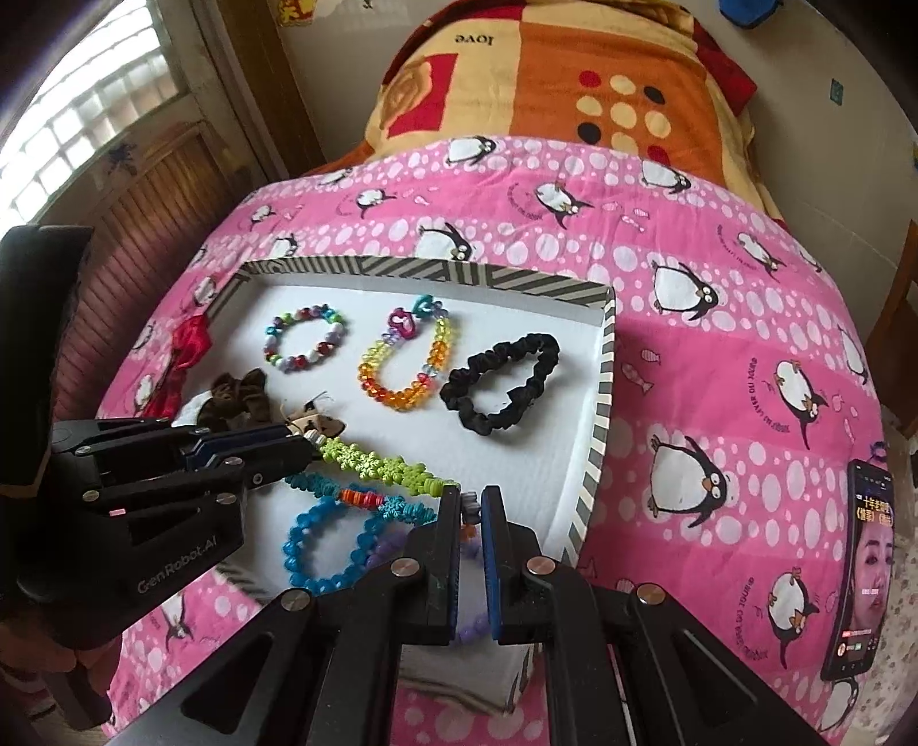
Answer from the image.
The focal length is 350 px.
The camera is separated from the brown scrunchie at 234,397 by 19.2 centimetres.
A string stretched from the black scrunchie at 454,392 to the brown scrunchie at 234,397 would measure 14.1 centimetres.
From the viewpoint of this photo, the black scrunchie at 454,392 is 20.0 centimetres away.
